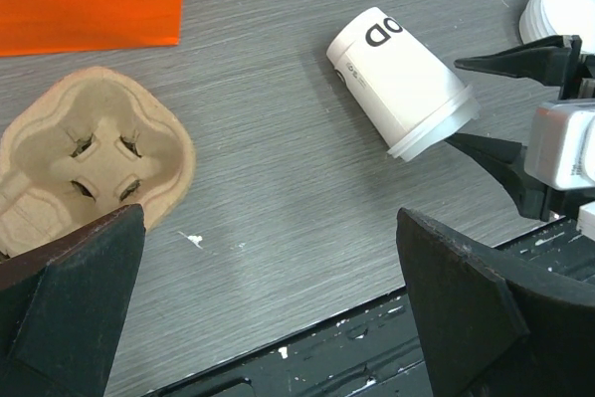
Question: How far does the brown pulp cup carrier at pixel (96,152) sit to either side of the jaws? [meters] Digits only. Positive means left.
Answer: +0.126

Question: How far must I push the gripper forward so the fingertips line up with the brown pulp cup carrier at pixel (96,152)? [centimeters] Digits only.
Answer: 12.1

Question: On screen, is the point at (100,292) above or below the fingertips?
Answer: below

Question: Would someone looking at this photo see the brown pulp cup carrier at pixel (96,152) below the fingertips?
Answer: no

